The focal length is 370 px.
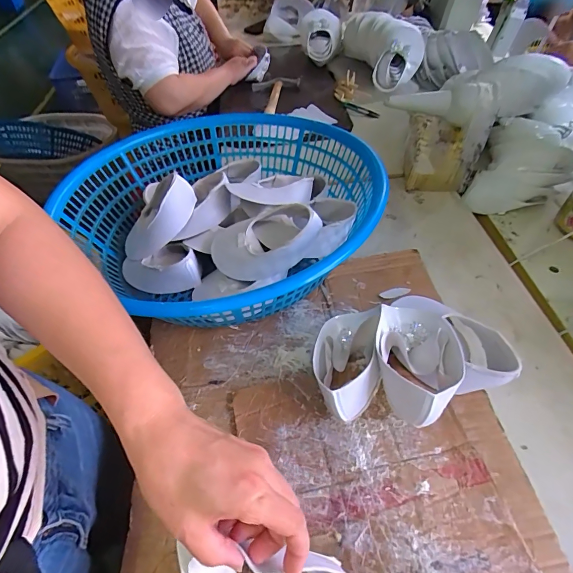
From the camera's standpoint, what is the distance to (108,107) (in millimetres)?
1591

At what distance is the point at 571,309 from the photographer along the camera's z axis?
1.914 feet

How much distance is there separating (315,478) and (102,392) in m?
0.262

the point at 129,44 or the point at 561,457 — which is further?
the point at 129,44

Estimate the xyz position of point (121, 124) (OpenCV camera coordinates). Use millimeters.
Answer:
(-726, -713, 1621)

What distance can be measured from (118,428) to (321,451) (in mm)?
252

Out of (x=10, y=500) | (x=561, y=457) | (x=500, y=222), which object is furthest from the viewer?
(x=500, y=222)

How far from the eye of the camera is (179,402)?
0.269m

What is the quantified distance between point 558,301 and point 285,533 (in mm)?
588

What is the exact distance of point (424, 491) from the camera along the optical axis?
1.281ft

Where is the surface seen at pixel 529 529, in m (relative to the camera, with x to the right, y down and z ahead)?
(0.248, 0.248, 0.375)

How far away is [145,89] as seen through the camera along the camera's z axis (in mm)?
882

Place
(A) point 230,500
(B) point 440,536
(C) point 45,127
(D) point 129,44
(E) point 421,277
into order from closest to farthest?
(A) point 230,500, (B) point 440,536, (E) point 421,277, (D) point 129,44, (C) point 45,127

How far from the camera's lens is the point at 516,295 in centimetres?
59.7

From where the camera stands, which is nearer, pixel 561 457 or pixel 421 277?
pixel 561 457

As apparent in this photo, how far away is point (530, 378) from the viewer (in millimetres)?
501

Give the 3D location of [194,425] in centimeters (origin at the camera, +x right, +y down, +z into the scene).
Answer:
(-6.4, 9.7, 25.7)

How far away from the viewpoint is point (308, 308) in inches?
22.36

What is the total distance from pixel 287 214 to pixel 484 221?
0.425 meters

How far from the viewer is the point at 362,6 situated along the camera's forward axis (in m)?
1.436

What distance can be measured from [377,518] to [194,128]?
74.5 cm

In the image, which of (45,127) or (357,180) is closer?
(357,180)

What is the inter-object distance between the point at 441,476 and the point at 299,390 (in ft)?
0.602
